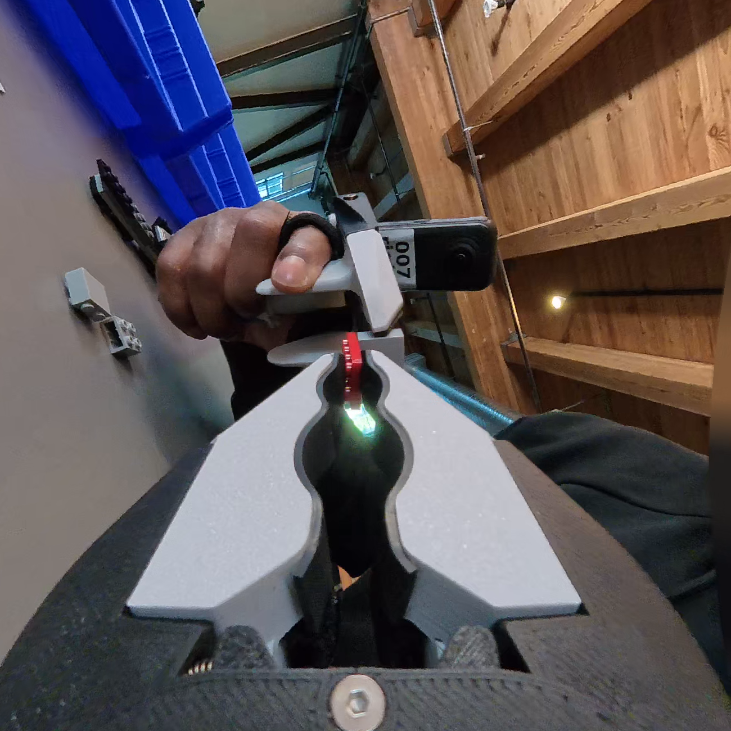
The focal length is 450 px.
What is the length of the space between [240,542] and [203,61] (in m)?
0.496

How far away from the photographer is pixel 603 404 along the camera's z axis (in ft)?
14.646

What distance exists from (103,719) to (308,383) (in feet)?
0.248

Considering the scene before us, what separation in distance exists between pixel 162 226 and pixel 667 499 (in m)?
0.412

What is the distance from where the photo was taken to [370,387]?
0.410 ft

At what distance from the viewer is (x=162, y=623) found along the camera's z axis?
0.059 metres

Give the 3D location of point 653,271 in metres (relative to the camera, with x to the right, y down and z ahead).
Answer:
(2.112, -0.658, 3.435)

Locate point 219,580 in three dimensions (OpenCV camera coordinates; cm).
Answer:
(-2.2, 3.3, 6.5)

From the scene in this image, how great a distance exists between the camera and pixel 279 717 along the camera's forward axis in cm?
4.6

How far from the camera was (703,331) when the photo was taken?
3.180 meters

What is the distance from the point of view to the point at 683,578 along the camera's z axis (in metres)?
0.277

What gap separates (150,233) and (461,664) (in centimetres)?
33.4

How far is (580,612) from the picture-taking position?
0.201 ft

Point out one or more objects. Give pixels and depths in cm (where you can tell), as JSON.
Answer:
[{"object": "thin red plate", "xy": [352, 374], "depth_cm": 13.4}, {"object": "long black studded assembly", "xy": [125, 210], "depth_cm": 29.3}, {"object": "blue bin", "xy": [144, 35]}]

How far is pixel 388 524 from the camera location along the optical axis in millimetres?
74
